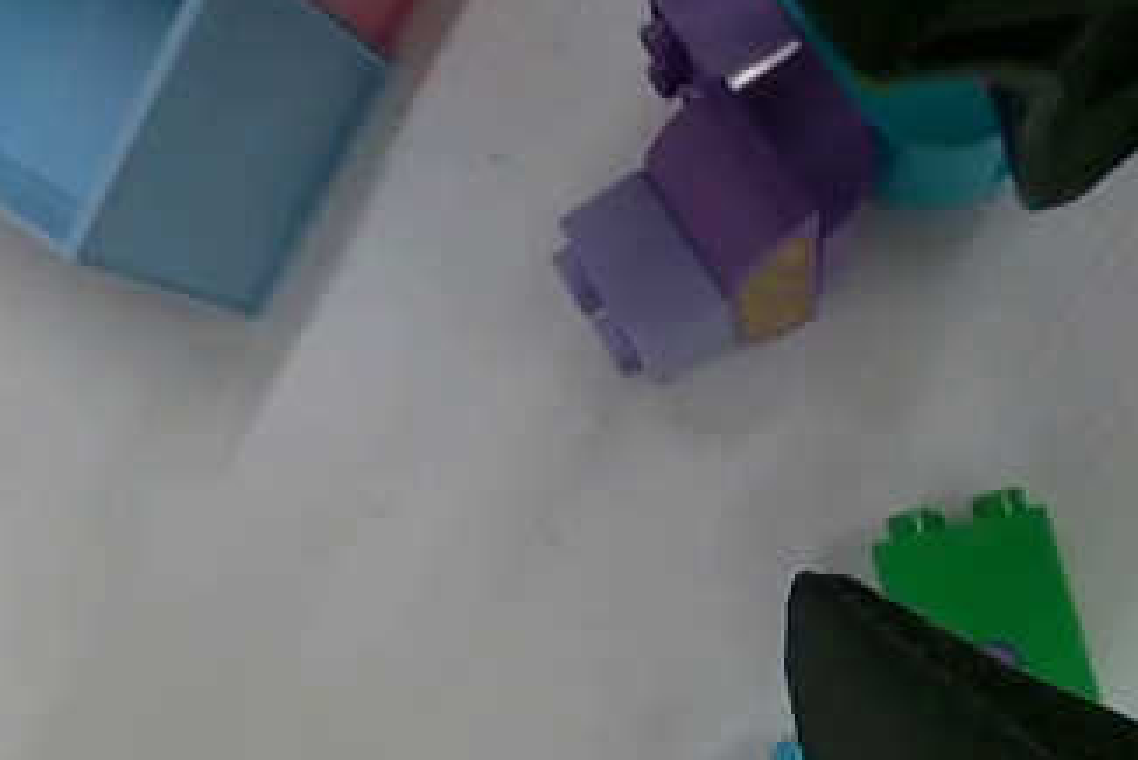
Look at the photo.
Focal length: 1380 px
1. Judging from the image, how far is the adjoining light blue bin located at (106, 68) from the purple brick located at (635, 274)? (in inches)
Roughly 7.4 inches.
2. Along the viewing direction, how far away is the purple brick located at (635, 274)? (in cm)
It's 26.0 centimetres away.
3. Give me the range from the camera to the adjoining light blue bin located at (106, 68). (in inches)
Close to 14.9 inches.
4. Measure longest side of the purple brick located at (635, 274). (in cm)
3.8 centimetres or so.
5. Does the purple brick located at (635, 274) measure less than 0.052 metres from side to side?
Yep
